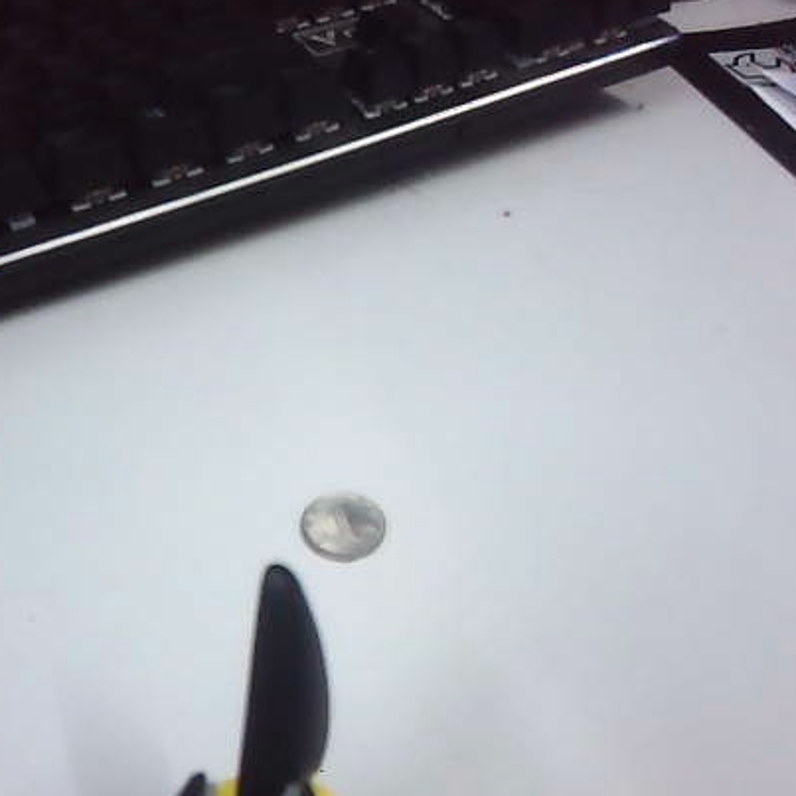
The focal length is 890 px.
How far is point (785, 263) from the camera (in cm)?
27.9
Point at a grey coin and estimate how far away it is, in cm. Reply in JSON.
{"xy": [344, 522], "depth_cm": 20.0}
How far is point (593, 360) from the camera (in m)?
0.24
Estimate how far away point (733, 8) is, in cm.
42.6
